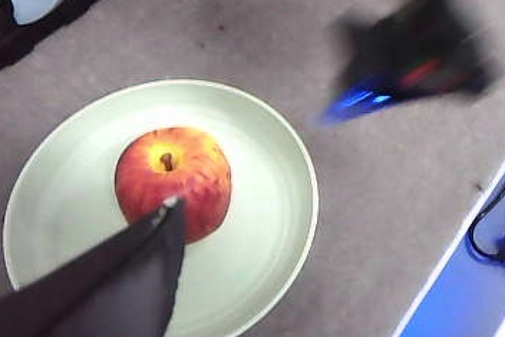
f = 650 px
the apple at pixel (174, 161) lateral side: left
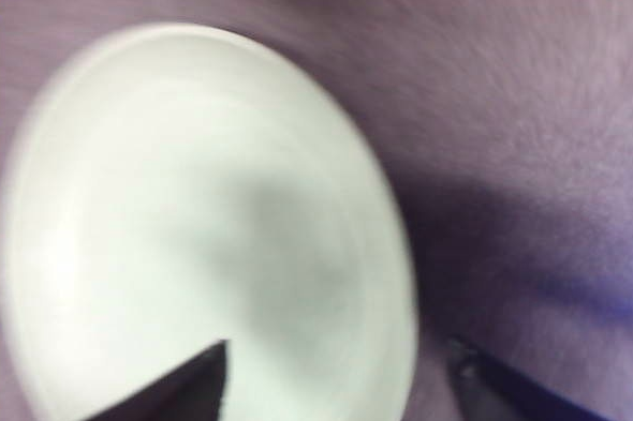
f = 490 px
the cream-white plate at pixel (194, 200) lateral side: left
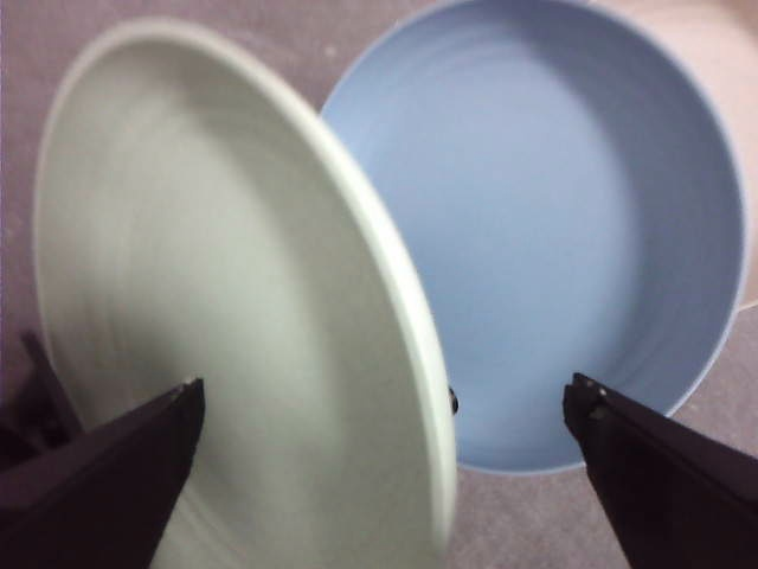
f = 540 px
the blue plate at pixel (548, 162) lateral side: right
